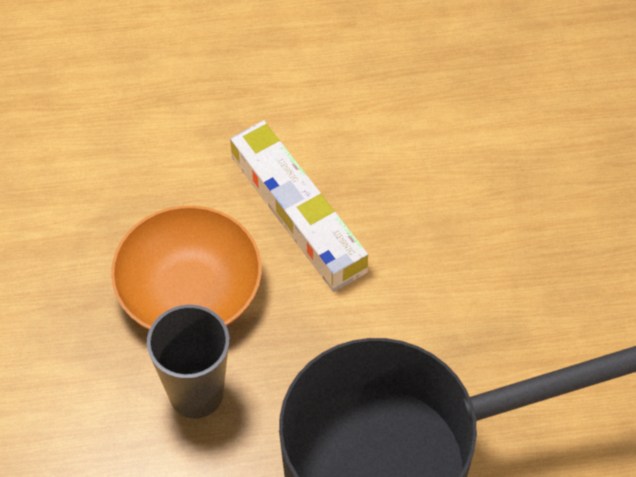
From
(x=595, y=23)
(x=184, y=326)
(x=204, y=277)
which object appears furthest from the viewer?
(x=595, y=23)

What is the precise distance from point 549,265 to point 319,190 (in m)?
0.241

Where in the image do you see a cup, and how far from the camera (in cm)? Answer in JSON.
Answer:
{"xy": [190, 353], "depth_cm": 148.4}

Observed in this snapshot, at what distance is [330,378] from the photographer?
145.8 cm

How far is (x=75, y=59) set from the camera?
1701 millimetres

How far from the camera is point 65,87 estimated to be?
5.520ft

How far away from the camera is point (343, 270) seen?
1.531 meters

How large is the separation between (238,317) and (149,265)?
0.336 ft

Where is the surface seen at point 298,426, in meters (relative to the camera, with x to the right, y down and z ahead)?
(-0.018, 0.172, 1.475)

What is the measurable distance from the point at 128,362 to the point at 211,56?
368mm

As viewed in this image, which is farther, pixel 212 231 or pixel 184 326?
pixel 212 231

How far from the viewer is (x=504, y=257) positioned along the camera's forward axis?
5.168 ft

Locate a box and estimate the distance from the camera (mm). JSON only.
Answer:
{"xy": [299, 206], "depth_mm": 1563}

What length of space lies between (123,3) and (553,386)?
0.664 m

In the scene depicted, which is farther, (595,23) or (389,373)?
(595,23)

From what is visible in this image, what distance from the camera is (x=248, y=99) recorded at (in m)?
1.674

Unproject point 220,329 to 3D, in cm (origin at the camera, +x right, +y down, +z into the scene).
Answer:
(-8.6, 8.1, 142.5)

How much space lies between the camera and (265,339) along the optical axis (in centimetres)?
153.0

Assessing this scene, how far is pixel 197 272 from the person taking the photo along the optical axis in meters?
1.563
